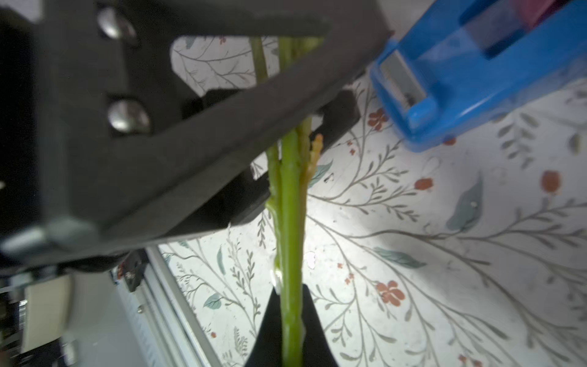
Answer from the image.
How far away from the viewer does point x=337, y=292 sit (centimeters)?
It's roughly 14.9 cm from the lens.
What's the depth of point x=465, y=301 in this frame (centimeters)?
11.1 cm or so.
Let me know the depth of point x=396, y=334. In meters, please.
The camera is 0.129 m from point x=396, y=334.
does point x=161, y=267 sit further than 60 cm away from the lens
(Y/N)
N.
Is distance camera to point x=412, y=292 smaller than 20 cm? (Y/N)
Y.
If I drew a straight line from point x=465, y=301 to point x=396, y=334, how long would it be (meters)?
Roughly 0.044 m.
